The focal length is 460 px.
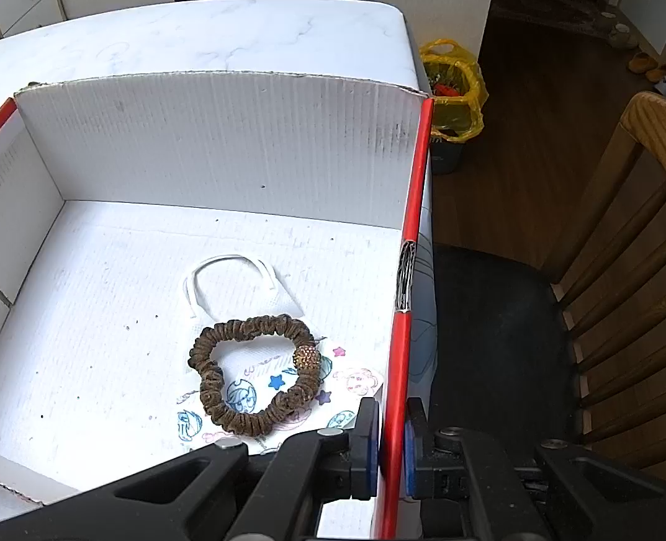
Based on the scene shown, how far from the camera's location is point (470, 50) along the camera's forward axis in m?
1.159

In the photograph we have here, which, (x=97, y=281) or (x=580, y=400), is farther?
(x=580, y=400)

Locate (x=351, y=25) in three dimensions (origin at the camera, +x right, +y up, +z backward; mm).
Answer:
(11, 258, -441)

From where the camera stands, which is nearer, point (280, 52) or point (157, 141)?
point (157, 141)

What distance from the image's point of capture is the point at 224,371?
24.1cm

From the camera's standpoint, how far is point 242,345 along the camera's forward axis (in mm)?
249

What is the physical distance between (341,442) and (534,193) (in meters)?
1.249

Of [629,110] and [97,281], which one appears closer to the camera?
[97,281]

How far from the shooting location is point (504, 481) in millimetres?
69

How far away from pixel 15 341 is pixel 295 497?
0.284 metres

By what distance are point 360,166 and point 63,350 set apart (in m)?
0.211

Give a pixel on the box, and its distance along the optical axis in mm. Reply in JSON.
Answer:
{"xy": [282, 157], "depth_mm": 258}

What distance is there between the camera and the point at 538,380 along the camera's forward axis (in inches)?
21.18

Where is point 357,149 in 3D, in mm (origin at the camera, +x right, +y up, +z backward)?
(12, 65, -245)

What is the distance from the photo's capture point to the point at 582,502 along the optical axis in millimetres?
59

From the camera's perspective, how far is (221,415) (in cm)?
22.3

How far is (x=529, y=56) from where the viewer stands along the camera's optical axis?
1.599 meters

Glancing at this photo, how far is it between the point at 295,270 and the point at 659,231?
41.20 inches
